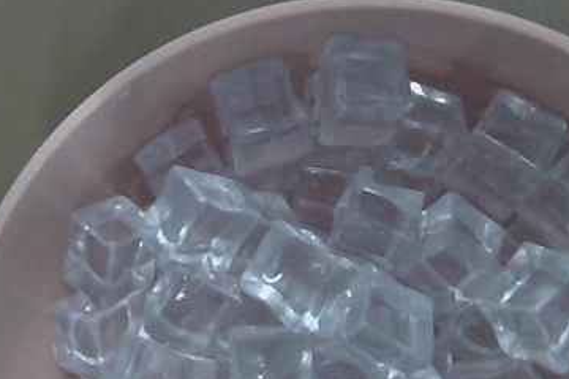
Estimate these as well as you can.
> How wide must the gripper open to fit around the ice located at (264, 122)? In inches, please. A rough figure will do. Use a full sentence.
Measured across, the ice located at (264, 122) comes to 1 in.
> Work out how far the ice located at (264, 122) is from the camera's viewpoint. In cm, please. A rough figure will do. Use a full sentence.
The ice located at (264, 122) appears at a camera distance of 20 cm.
